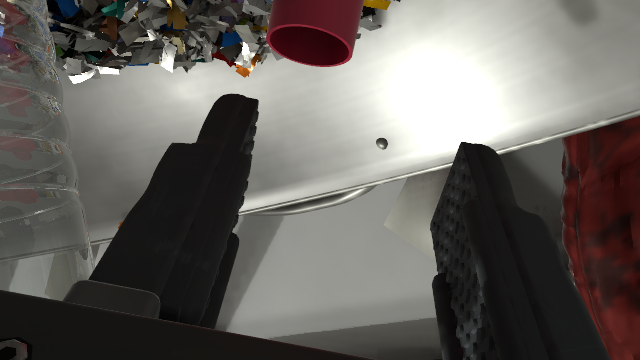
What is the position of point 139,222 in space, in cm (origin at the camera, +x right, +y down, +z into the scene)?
(-3.0, 0.7, 9.5)

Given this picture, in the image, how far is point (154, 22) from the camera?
0.255 meters

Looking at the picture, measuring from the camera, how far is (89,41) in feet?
0.957

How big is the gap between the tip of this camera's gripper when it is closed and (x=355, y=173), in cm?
21.5

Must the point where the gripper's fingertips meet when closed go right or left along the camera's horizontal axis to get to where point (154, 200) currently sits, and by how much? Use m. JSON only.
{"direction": "left", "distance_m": 0.037}

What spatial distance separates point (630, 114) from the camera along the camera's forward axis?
25.2cm

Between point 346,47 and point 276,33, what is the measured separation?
2.3 cm

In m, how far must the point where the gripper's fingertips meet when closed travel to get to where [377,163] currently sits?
0.209

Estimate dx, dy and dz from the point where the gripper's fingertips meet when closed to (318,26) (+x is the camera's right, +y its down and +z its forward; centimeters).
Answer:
(-0.8, -4.1, 1.3)

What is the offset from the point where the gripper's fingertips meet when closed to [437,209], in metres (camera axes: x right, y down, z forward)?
(0.024, 0.012, 0.003)

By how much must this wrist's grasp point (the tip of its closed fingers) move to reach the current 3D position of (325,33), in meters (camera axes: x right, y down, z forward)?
(-0.006, -0.046, 0.041)

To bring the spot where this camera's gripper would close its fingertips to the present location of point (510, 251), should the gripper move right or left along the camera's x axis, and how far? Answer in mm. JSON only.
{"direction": "right", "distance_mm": 29}

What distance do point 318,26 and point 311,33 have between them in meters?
0.029

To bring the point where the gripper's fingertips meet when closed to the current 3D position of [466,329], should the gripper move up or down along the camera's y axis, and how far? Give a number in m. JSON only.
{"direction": "down", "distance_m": 0.034}

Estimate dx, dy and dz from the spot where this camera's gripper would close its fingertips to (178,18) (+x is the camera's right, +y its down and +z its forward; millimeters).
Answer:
(-71, -68, 101)

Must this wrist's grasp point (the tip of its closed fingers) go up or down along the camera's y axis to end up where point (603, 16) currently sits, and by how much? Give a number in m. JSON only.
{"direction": "up", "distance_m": 0.064}

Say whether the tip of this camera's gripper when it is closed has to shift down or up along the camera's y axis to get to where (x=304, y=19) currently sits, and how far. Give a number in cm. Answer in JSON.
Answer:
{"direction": "up", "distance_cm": 4.3}

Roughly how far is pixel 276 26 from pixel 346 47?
0.088 ft

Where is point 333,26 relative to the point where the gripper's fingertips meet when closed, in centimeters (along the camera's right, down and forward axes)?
(-0.4, -4.1, 1.5)

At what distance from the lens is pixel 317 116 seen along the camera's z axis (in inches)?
14.11
